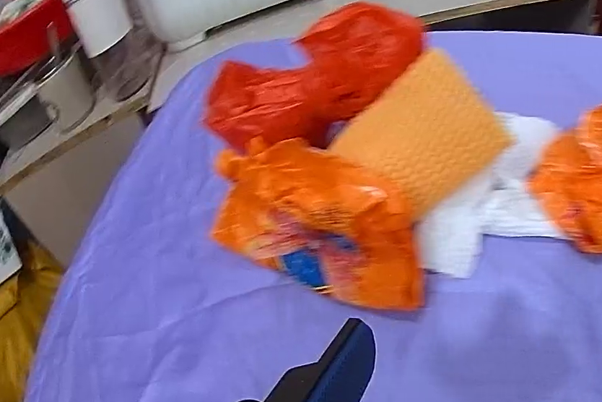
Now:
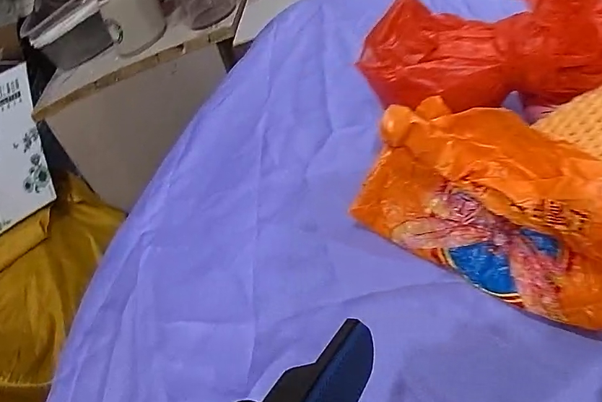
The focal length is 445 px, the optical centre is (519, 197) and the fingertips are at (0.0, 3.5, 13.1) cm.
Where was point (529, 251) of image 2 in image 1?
[336, 251]
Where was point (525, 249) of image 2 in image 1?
[333, 250]
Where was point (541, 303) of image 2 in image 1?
[346, 291]
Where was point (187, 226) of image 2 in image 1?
[110, 265]
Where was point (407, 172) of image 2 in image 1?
[246, 200]
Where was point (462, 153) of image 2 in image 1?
[275, 179]
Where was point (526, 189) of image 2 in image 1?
[318, 200]
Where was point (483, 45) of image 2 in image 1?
[290, 89]
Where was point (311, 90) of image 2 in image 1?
[198, 143]
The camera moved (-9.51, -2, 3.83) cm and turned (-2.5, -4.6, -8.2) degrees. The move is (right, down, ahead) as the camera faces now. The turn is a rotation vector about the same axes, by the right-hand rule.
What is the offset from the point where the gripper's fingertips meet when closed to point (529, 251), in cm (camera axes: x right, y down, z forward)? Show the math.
Same point in image 1: (336, 251)
Lens distortion: too large to triangulate
Depth ≈ 21.3 cm
Right of the camera = (x - centre x) · depth / focal length = (529 - 519) · 21.3 / 445 = 0.5 cm
Down from the camera = (y - centre y) · depth / focal length = (251 - 197) · 21.3 / 445 = 2.6 cm
Offset = (right, down, depth) - fingertips = (0.5, 2.6, 21.3) - (0.0, 3.5, 13.1) = (0.5, -0.9, 8.2) cm
Would the fingertips close on that exact spot? no
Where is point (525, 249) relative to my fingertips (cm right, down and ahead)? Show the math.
Same point in image 1: (333, 250)
Lens distortion: too large to triangulate
Depth ≈ 21.3 cm
Right of the camera = (x - centre x) · depth / focal length = (525 - 519) · 21.3 / 445 = 0.3 cm
Down from the camera = (y - centre y) · depth / focal length = (249 - 197) · 21.3 / 445 = 2.5 cm
Offset = (right, down, depth) - fingertips = (0.3, 2.5, 21.3) - (0.0, 3.5, 13.1) = (0.3, -1.0, 8.2) cm
Would the fingertips close on that exact spot? no
